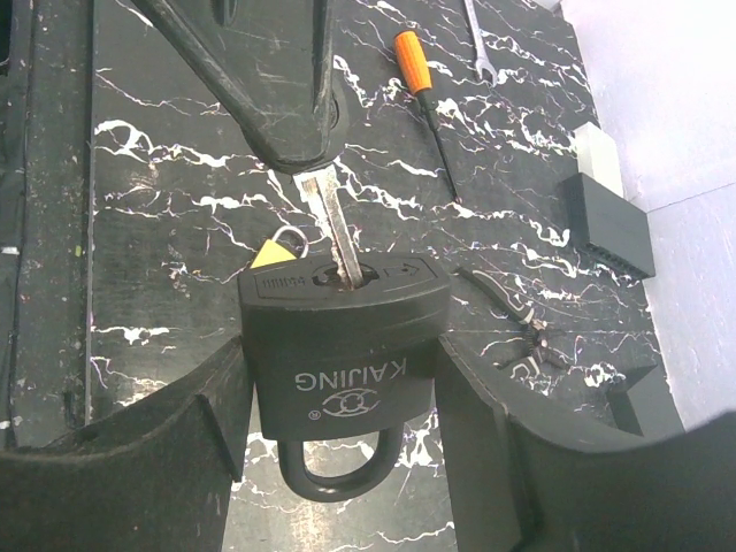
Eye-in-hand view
Question: What's the distance from my viewpoint to point 605,227?
Answer: 643mm.

Question: Depth reading at point 353,32?
Answer: 498mm.

Question: Any idea how far point 368,426 is from point 214,385?
Answer: 55mm.

Question: Which of the two, point 107,360 or point 409,83, is further from the camera?
Answer: Point 409,83.

